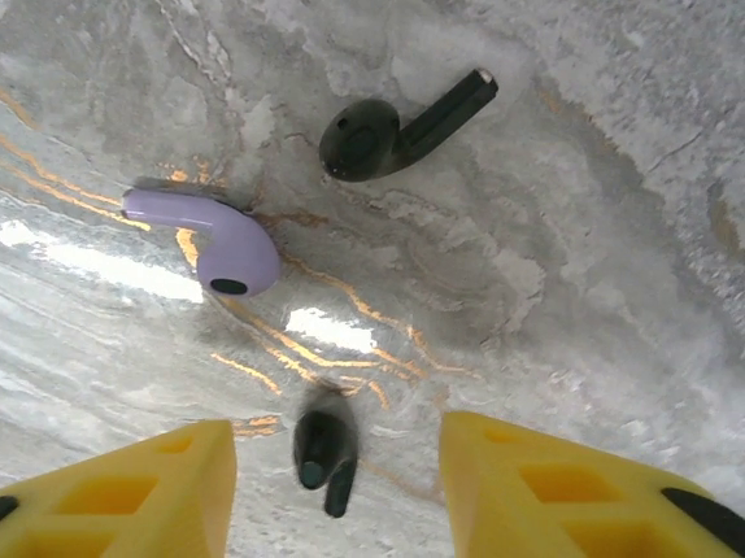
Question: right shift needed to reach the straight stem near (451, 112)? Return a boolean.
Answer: True

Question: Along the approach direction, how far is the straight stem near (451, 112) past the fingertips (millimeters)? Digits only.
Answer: 21

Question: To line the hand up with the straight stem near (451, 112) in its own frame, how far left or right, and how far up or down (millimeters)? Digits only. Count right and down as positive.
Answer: (20, -55)

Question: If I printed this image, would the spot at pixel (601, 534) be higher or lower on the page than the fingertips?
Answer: Lower

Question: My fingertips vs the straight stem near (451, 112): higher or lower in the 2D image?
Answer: Lower

